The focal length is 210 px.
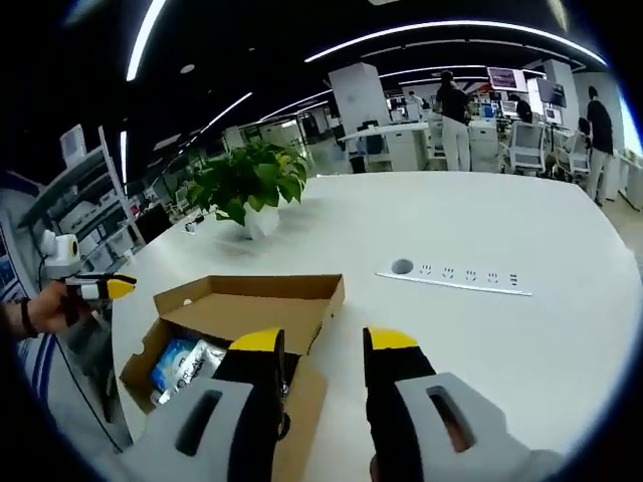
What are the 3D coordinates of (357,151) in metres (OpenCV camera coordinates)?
(0.761, -1.892, 4.346)

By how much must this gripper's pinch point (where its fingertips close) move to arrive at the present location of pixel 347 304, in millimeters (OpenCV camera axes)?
(28, 54, 200)

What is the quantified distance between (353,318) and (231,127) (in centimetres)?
640.0

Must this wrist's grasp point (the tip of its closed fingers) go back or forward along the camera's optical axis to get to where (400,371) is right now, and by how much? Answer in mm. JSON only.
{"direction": "back", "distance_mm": 63}

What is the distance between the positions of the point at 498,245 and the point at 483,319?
0.186m

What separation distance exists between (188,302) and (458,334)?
0.463m

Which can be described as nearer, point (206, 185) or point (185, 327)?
point (185, 327)

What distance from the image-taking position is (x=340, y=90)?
451.2cm

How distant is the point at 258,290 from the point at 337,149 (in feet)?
16.164

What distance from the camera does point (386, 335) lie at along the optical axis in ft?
0.313

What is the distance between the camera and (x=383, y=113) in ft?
14.765

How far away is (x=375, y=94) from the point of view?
4.297 meters

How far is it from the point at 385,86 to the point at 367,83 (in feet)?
3.753

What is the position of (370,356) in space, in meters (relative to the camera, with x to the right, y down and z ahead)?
(0.022, 0.054, 0.083)

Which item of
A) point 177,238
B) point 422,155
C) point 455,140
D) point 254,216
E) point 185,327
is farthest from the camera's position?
point 422,155

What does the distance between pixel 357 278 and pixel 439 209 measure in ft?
0.998

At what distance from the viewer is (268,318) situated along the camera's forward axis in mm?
271

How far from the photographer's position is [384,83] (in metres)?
4.759

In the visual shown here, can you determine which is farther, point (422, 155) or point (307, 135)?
point (307, 135)

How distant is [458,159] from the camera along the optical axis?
6.439 ft

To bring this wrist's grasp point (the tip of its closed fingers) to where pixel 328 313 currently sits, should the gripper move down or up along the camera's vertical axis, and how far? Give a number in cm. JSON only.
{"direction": "down", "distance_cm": 3.1}

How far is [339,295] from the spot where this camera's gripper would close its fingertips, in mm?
149

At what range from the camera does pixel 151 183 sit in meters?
4.383

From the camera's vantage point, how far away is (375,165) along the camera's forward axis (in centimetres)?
400.6

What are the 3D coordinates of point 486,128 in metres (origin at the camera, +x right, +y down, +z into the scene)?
(1.925, -1.281, 1.669)

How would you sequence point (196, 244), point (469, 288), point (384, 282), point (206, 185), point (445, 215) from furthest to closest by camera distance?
point (196, 244)
point (206, 185)
point (445, 215)
point (384, 282)
point (469, 288)

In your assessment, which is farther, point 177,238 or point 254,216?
point 177,238
